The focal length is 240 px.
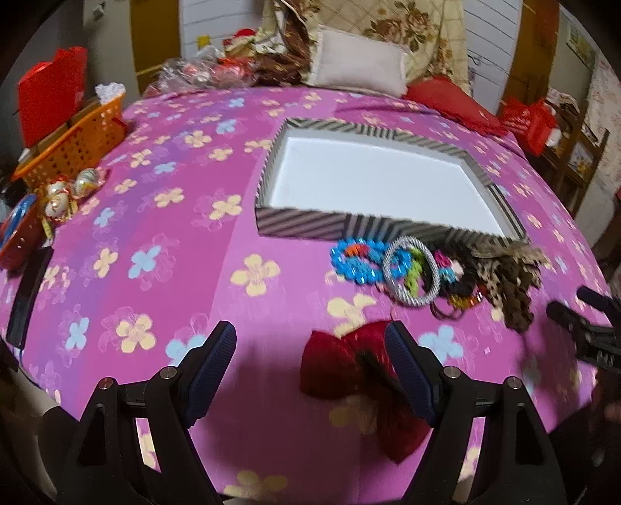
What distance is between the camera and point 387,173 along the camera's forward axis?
0.306 meters

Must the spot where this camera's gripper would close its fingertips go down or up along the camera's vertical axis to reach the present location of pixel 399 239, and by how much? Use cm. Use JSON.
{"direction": "up", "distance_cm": 5.4}

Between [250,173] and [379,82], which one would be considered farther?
[379,82]

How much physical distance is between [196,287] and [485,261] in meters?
0.280

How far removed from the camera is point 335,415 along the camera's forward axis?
0.136 meters

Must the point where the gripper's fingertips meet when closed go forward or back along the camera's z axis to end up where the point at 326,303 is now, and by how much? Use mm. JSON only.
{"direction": "forward", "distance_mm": 56}

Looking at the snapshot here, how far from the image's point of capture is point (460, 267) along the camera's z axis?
0.208 metres

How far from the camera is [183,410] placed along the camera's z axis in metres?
0.054

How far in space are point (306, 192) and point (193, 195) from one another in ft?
0.457

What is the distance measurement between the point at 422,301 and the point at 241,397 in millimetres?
155

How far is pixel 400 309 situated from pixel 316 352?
0.267 ft

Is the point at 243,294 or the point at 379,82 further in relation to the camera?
the point at 379,82

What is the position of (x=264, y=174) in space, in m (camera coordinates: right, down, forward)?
(-0.047, -0.087, 0.226)

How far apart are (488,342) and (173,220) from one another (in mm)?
346

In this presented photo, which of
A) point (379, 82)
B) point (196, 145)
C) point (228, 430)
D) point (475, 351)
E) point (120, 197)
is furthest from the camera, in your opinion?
point (379, 82)

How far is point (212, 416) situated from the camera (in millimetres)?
127

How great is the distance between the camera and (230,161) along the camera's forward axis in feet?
1.009

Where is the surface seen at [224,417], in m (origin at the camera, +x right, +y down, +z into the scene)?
(-0.058, 0.105, 0.128)

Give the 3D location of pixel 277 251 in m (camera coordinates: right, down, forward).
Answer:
(-0.030, -0.009, 0.215)

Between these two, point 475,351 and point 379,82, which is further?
point 379,82

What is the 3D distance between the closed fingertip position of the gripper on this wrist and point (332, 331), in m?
0.048

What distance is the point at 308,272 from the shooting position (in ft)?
0.667

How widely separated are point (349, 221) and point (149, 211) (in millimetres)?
236

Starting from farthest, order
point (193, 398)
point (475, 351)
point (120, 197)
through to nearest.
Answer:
point (120, 197) → point (475, 351) → point (193, 398)

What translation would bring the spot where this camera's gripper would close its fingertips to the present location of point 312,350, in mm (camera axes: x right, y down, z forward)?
(1, 25, 21)

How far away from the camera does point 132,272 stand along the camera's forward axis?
18.9cm

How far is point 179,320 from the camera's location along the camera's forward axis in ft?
0.548
